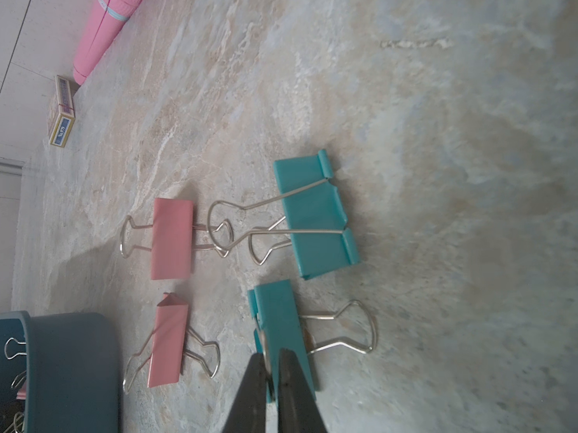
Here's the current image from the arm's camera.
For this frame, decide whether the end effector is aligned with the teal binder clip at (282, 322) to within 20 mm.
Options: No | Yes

Yes

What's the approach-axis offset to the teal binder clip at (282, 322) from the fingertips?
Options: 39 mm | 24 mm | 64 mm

24 mm

